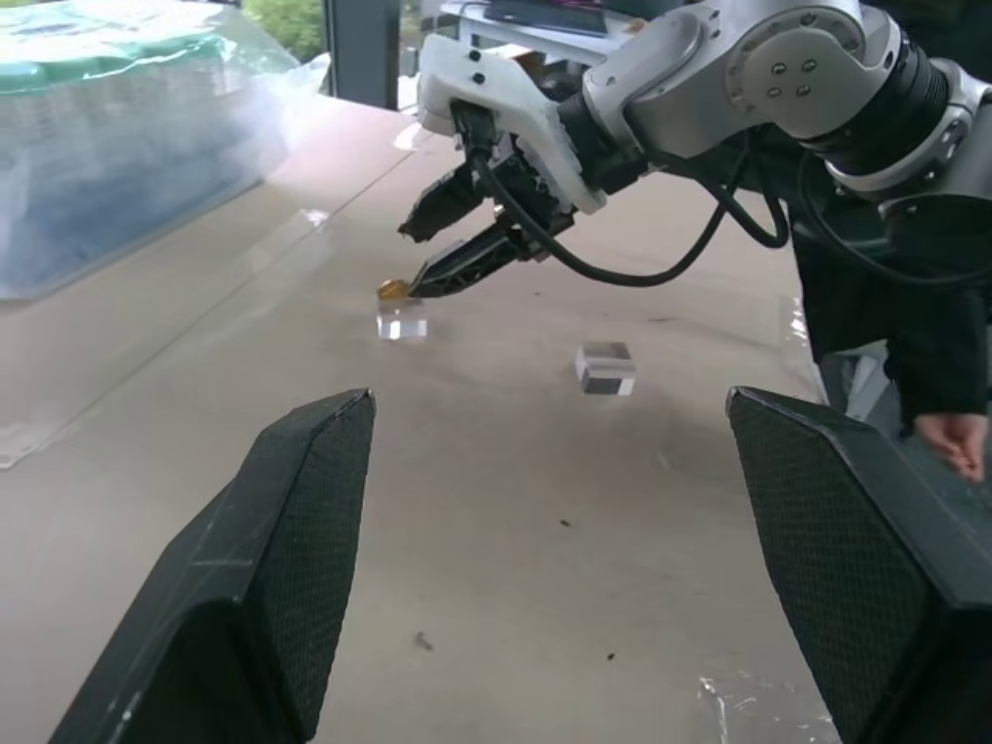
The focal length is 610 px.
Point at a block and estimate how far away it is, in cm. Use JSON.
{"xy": [605, 365], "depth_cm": 35.2}
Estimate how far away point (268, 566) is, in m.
0.06
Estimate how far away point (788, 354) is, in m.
0.41
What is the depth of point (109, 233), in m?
0.41
